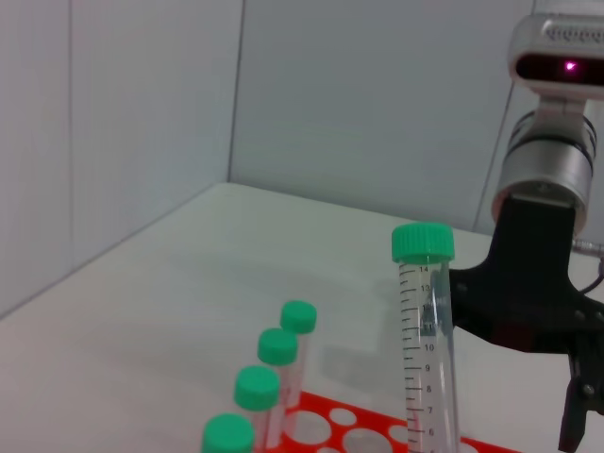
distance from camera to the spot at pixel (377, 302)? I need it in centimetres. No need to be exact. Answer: Around 60 centimetres
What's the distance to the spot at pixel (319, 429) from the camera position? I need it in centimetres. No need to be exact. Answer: Around 34 centimetres
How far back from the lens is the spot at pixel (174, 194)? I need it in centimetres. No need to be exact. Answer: Around 74 centimetres
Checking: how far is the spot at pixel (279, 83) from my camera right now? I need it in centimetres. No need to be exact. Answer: Around 84 centimetres
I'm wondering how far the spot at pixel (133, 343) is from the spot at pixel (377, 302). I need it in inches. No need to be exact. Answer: Around 10 inches
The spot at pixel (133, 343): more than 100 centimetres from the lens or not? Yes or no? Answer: No
